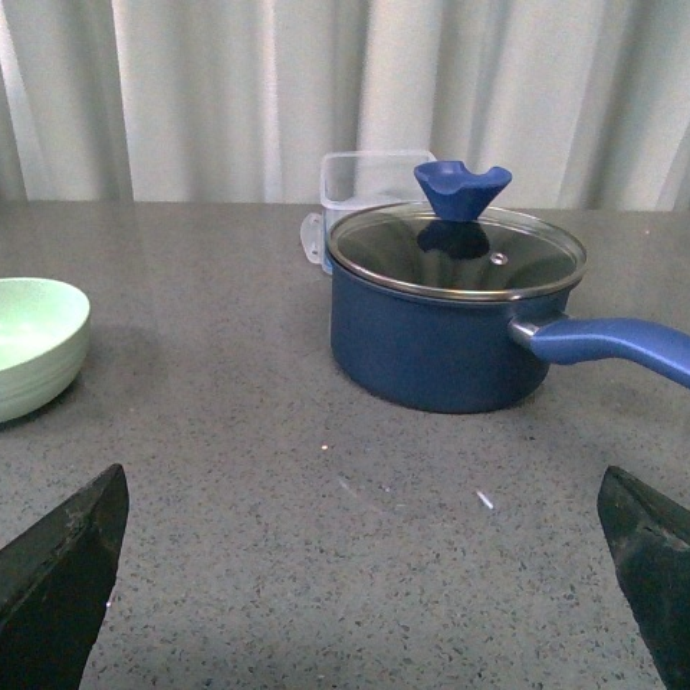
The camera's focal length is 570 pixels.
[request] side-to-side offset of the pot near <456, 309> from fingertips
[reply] right by 0.077 meters
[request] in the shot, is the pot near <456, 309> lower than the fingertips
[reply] no
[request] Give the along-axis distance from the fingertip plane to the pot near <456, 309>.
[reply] 0.220 meters
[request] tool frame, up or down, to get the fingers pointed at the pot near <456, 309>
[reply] down
